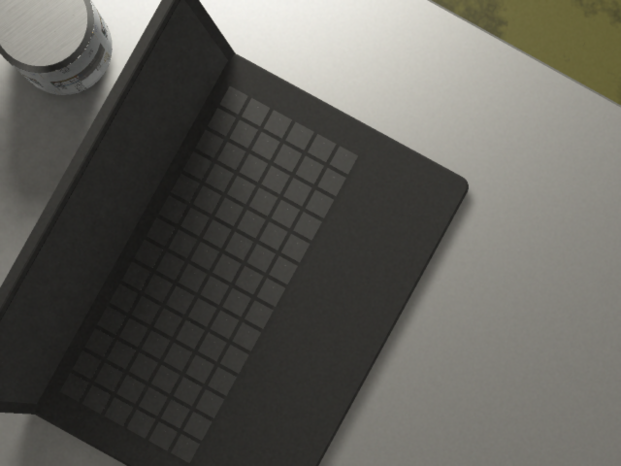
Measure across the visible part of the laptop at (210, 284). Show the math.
Real size ≈ 31.1 cm
Edges: (113, 457), (316, 97)
Size in pixels = √((316 − 113)² + (457 − 97)²) = 413 px
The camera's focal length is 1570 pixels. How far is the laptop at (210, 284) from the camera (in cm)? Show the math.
Distance from the camera = focal length × real size ÷ size in pixels = 1570 × 31.1 ÷ 413 = 118.2 cm
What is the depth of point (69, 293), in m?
1.103
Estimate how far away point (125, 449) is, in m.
1.171
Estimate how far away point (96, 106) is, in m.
1.200
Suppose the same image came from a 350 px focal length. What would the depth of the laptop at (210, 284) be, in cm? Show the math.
Distance from the camera = focal length × real size ÷ size in pixels = 350 × 31.1 ÷ 413 = 26.4 cm
